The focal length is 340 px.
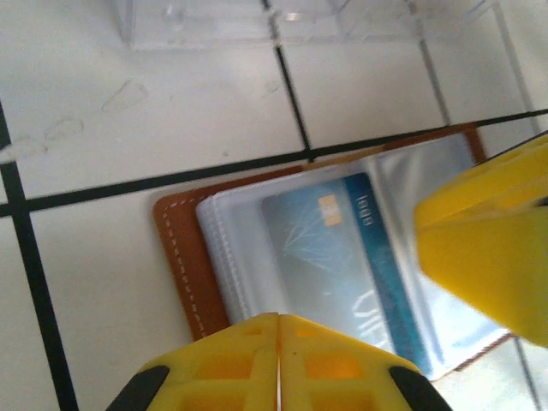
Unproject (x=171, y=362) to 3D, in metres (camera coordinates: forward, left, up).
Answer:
(0.066, 0.020, -0.030)

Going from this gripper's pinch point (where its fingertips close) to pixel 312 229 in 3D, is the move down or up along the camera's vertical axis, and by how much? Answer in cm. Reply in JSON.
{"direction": "up", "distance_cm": 2.6}

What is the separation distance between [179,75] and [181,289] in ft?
0.241

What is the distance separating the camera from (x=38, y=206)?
93 mm

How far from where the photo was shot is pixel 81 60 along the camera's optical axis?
0.343 ft

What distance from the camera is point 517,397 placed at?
0.174 meters

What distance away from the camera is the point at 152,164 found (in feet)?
0.359

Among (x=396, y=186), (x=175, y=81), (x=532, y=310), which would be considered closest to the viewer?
(x=532, y=310)

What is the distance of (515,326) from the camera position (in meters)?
0.081

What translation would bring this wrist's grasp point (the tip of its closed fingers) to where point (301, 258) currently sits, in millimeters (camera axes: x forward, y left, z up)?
(23, -9, 17)

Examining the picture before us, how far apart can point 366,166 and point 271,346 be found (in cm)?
8.9

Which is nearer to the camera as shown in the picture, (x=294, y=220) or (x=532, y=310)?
(x=532, y=310)

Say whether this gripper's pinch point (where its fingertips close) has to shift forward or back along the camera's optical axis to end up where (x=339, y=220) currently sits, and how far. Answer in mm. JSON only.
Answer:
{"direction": "forward", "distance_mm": 34}

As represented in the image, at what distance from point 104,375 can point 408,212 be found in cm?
12.4

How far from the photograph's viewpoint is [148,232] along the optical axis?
105 millimetres

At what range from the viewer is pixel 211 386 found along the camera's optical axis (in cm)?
5.9

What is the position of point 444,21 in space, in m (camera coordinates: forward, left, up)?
(0.204, -0.105, 0.113)

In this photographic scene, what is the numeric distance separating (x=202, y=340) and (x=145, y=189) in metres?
0.053

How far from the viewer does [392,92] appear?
171mm

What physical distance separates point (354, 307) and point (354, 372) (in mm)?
56

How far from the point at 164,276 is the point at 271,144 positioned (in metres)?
0.062

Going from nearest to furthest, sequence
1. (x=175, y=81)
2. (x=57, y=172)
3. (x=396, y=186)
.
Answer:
(x=57, y=172)
(x=175, y=81)
(x=396, y=186)

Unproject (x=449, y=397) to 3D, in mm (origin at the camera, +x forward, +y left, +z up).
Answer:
(152, -80, -86)

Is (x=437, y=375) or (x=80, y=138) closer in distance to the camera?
(x=80, y=138)

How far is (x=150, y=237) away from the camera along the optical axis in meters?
0.105

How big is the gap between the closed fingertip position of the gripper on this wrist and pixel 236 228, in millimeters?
34
